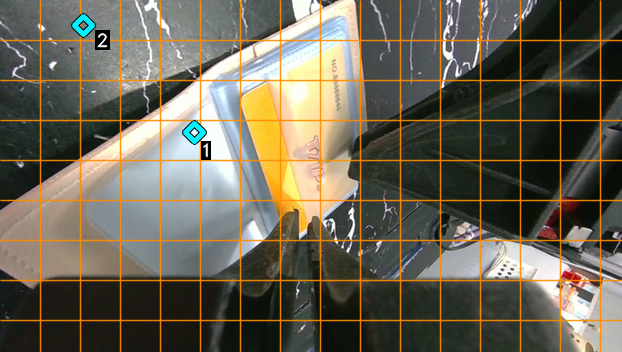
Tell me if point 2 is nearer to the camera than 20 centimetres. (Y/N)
Y.

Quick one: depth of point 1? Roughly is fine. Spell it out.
Twelve centimetres.

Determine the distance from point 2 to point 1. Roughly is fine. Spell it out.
Four centimetres.

